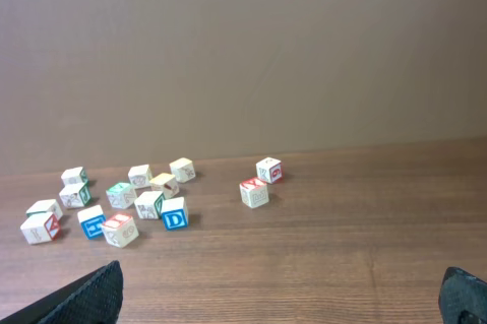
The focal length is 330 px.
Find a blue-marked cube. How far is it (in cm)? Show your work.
Position in the image: (175, 208)
Edges: (172, 198), (177, 228)
Size in pixels = √((177 - 172)² + (228 - 198)²) = 30 px
Actual size ≈ 4.1 cm
Distance from the camera = focal length · actual size / size in pixels = 330 · 4.1 / 30 = 45.1 cm
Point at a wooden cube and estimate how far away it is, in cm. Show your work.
Position in the image: (42, 229)
Edges: (37, 214), (43, 242)
Size in pixels = √((43 - 37)² + (242 - 214)²) = 29 px
Actual size ≈ 3.9 cm
Distance from the camera = focal length · actual size / size in pixels = 330 · 3.9 / 29 = 44.4 cm
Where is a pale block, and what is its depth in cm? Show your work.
Position in the image: (118, 228)
Edges: (106, 240), (133, 220)
Size in pixels = √((133 - 106)² + (240 - 220)²) = 34 px
Actual size ≈ 4.2 cm
Distance from the camera = focal length · actual size / size in pixels = 330 · 4.2 / 34 = 40.8 cm
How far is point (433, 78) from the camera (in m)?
0.565
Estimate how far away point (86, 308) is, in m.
0.078
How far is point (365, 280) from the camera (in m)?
0.328
